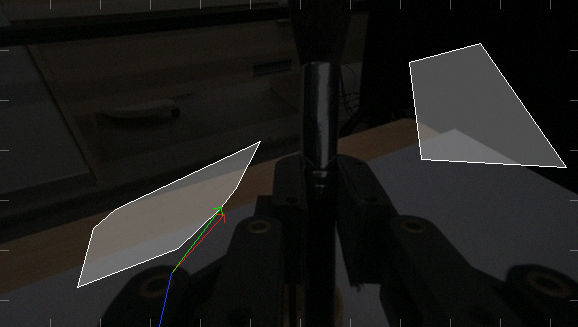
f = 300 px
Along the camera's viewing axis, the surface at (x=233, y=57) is 1.35m out.
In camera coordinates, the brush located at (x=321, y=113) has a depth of 0.09m.
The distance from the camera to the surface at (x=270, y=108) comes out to 1.91m.
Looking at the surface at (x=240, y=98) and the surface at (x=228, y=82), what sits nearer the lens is the surface at (x=228, y=82).
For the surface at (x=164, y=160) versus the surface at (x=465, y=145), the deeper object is the surface at (x=164, y=160).
